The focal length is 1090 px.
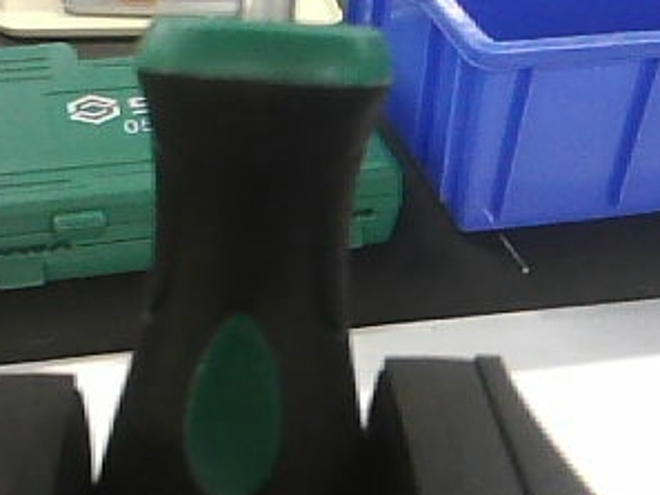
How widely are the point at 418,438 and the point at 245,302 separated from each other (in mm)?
20

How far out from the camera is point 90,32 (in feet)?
3.690

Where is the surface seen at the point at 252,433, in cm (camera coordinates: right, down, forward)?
(-0.7, 1.7, 10.3)

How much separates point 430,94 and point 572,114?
11.9 centimetres

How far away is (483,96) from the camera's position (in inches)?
32.13

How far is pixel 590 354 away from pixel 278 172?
0.783 meters

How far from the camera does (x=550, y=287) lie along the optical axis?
893mm

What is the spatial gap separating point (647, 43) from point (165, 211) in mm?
756

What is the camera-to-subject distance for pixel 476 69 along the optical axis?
813mm

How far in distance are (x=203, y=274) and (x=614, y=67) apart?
2.529 ft

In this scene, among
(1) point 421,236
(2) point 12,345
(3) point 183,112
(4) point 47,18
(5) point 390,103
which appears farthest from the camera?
(4) point 47,18

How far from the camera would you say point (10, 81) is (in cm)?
88.8

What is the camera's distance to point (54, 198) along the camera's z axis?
766 millimetres

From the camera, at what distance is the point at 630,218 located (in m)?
0.943

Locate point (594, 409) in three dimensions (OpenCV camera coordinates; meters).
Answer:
(0.184, 0.113, 0.807)

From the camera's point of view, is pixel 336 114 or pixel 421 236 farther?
pixel 421 236

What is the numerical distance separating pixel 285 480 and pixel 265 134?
32 millimetres

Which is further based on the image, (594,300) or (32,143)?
(594,300)

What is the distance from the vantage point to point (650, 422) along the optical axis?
0.802 m

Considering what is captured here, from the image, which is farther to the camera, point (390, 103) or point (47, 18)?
point (47, 18)

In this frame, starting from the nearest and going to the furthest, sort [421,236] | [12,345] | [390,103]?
[12,345], [421,236], [390,103]

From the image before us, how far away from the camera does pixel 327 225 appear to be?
0.108 m

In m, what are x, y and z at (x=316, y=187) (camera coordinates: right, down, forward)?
(-0.001, -0.006, 0.103)
